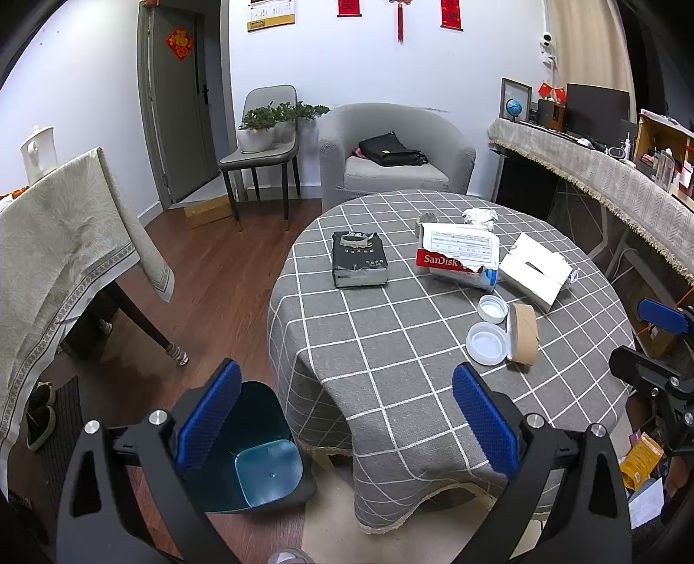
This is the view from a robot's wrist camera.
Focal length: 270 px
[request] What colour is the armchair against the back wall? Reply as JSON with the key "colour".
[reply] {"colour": "grey"}
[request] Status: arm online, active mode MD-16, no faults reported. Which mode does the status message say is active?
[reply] MD-16
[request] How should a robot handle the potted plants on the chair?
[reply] Grip each one by its pot rather than the leaves, and keep it upright.
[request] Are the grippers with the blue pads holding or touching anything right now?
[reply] No, they look empty
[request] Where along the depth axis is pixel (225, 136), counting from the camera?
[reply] Approximately 2541mm.
